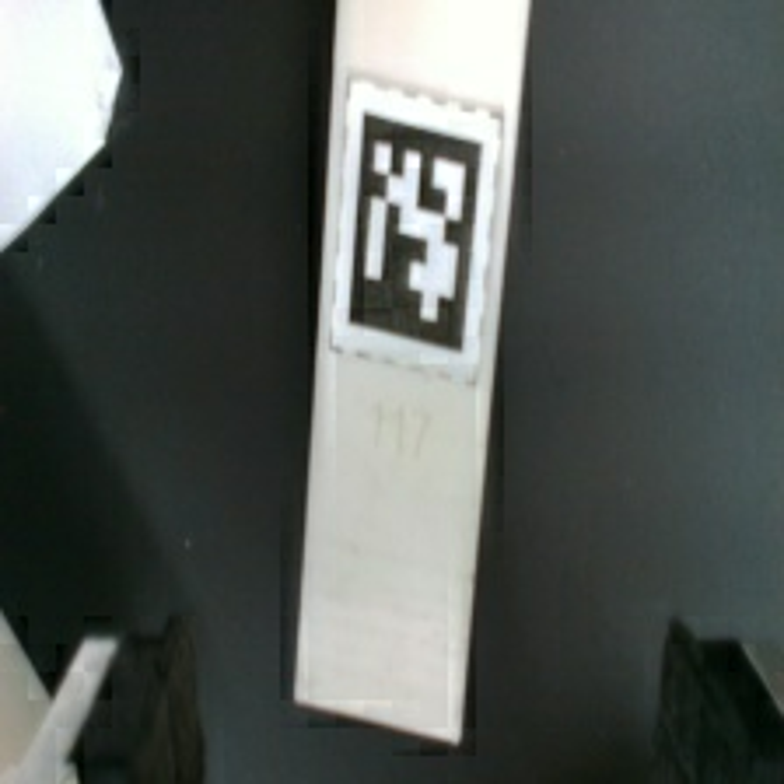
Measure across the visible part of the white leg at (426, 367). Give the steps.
Real size ≈ 3.0 cm
Edges: (318, 358), (492, 373)
Size in the image = √((492 - 318)² + (373 - 358)²) = 175 px
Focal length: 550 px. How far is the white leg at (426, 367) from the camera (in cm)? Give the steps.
Distance from the camera = focal length × real size / size in the image = 550 × 3.0 / 175 = 9.4 cm
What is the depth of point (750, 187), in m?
0.119
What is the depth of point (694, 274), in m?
0.121
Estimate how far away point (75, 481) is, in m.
0.130
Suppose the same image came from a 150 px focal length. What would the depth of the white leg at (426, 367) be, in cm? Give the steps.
Distance from the camera = focal length × real size / size in the image = 150 × 3.0 / 175 = 2.6 cm
